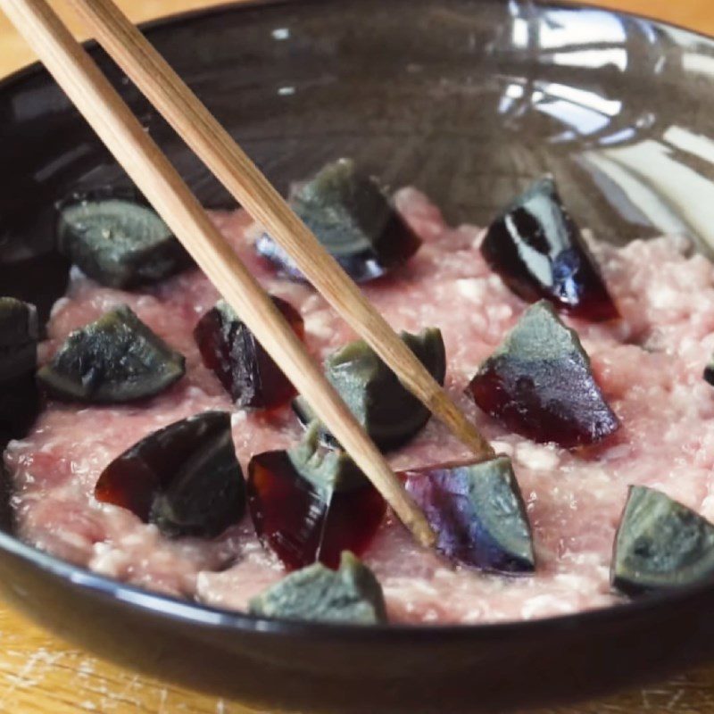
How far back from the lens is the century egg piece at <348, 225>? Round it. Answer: about 36 centimetres
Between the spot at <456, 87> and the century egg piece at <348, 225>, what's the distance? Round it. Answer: about 5 centimetres
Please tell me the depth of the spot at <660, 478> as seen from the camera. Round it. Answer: about 32 centimetres
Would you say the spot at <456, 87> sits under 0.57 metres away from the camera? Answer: yes
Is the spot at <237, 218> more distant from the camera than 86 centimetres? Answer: no
